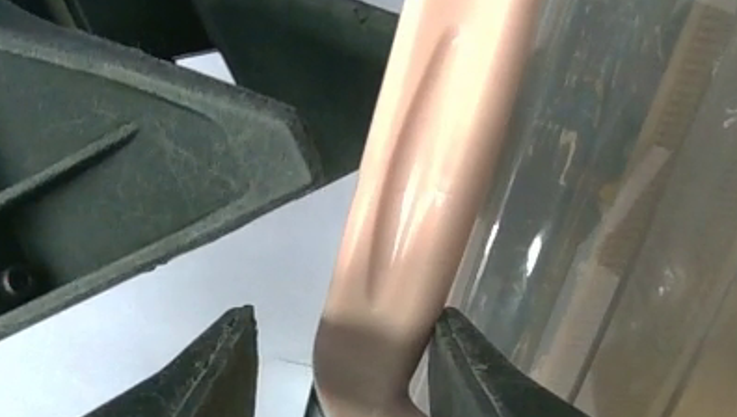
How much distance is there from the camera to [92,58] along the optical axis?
5.52 inches

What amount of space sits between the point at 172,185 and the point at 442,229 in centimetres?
4.9

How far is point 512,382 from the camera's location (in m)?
0.103

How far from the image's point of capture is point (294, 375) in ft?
2.722

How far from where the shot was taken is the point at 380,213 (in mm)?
132

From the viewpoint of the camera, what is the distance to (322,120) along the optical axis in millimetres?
217

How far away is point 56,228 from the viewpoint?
157mm

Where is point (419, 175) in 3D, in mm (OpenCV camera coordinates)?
(8, -5, 128)

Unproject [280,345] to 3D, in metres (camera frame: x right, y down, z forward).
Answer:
(-0.088, 0.136, 0.798)

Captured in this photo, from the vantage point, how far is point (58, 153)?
0.152m

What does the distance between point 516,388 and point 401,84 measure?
5.1 cm

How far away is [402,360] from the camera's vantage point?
0.445ft

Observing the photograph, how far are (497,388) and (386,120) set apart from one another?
0.159ft

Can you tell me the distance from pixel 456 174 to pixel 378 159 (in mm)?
13

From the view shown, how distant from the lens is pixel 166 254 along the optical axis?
0.478 ft

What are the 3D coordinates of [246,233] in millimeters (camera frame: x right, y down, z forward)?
(-109, 23, 721)
